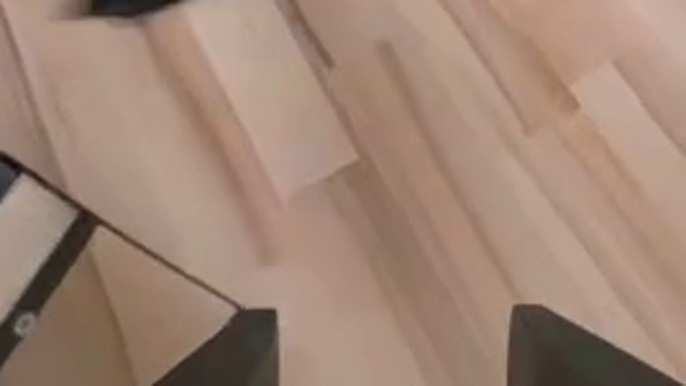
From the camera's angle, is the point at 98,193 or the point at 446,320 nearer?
the point at 446,320

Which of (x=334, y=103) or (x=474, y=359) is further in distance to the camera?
(x=334, y=103)

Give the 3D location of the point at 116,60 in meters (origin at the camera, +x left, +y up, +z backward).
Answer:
(0.121, 0.071, -0.439)

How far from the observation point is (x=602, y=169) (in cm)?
36.0

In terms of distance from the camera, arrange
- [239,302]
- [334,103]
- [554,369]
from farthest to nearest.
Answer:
[334,103], [239,302], [554,369]

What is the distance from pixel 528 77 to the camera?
38.4cm

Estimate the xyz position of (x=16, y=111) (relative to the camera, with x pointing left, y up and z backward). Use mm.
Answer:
(176, 44, -440)

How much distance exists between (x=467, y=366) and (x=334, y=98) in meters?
0.143

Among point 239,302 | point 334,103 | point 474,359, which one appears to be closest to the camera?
point 474,359

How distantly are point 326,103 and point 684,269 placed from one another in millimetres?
176

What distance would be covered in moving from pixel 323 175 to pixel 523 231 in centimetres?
9.5

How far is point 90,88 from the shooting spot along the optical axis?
1.427 feet

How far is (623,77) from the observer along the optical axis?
374 mm

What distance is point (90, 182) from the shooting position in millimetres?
412

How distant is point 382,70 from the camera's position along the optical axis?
0.401m

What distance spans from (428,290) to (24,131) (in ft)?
0.761

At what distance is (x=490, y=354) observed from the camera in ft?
1.116

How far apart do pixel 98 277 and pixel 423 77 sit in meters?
0.181

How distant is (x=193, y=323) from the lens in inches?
14.65

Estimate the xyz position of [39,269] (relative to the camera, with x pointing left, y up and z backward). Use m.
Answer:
(0.085, -0.022, -0.229)

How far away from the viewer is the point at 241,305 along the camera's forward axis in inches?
14.60

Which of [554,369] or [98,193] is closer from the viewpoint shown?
[554,369]

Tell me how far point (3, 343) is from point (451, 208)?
0.664 ft
